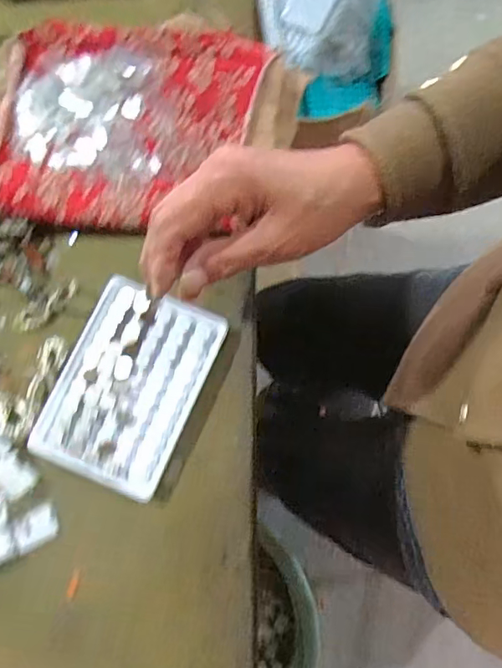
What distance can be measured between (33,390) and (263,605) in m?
0.670

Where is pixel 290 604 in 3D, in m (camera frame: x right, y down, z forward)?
(0.075, 0.471, 0.883)

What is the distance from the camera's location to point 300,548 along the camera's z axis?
0.973 m

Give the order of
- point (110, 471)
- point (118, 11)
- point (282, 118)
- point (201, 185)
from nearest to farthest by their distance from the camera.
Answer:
point (201, 185) → point (110, 471) → point (282, 118) → point (118, 11)

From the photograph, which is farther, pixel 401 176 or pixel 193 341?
pixel 193 341

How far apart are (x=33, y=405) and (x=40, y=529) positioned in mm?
84

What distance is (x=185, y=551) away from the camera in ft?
1.149

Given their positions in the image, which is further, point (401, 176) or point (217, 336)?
point (217, 336)

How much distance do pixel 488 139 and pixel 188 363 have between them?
0.240 metres

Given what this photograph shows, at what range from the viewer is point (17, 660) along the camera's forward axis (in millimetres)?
340

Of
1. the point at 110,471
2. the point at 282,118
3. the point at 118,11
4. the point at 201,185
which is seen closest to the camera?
the point at 201,185

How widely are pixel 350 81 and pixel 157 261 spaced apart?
790mm

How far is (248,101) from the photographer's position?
1.254 feet

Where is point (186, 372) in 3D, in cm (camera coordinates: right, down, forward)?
(-4.2, 2.6, 36.3)

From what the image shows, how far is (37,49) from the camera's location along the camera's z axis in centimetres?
41.1

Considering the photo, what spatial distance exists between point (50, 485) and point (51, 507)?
0.59 inches

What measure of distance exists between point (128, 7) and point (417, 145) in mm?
306

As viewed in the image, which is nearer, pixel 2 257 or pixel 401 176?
pixel 401 176

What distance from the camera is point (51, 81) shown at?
41.3 centimetres

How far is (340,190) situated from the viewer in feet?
0.887

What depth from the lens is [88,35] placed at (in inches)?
16.17

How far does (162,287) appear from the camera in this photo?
11.10 inches

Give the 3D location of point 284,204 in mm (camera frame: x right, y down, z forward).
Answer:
(19, -69, 264)
